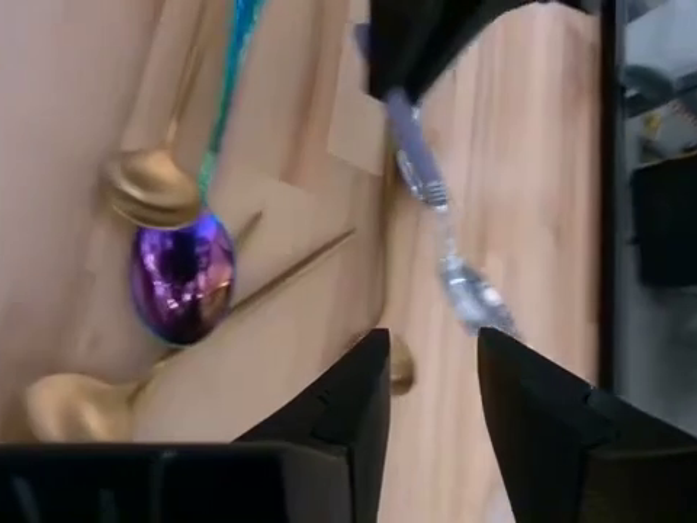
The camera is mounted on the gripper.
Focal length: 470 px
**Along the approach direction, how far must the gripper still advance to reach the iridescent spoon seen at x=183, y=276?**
Approx. 2.8 in.

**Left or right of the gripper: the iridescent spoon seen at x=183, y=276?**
Left.

